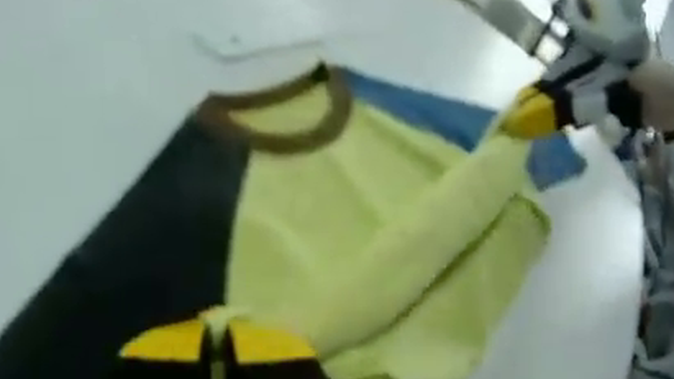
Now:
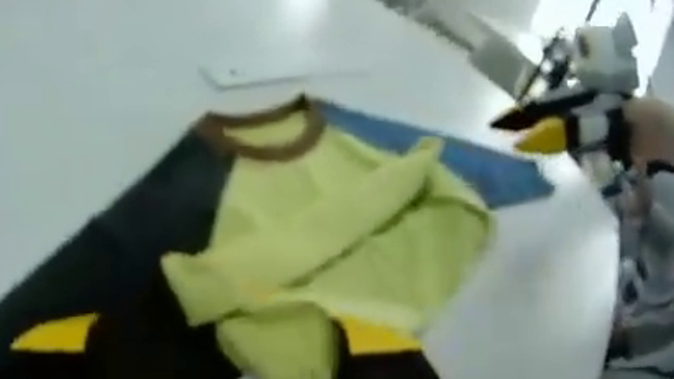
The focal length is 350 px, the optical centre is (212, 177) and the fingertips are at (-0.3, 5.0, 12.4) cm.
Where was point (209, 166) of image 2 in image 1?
[219, 163]
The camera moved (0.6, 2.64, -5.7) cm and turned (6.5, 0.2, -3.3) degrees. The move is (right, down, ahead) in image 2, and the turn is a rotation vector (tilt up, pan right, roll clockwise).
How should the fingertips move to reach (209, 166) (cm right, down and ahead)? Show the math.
In image 1: (219, 163)
Lens distortion: small
Without the rotation = (219, 163) rotated by (-6.5, -0.2, 3.3) degrees = (217, 203)
Shift in y = 203 - 166 = 37 px
Pixels from centre = 203 - 177 = 26 px
Depth = (focal length × move down - pixels from centre × move ahead) / shift = (350 × 2.64 - 26 × (-5.7)) / 37 = (924 - (-148.2)) / 37 = 1072.2 / 37 = 29.0 cm
Right of the camera = (x - centre x) × depth / focal length = (209 - 212) × 29.0 / 350 = -0.2 cm
Down from the camera = (y - centre y) × depth / focal length = (166 - 177) × 29.0 / 350 = -0.9 cm
From the fingertips = (right, down, depth) - fingertips = (-0.2, -0.9, 29.0) - (-0.3, 5.0, 12.4) = (0.1, -5.9, 16.6) cm
Between the fingers? no
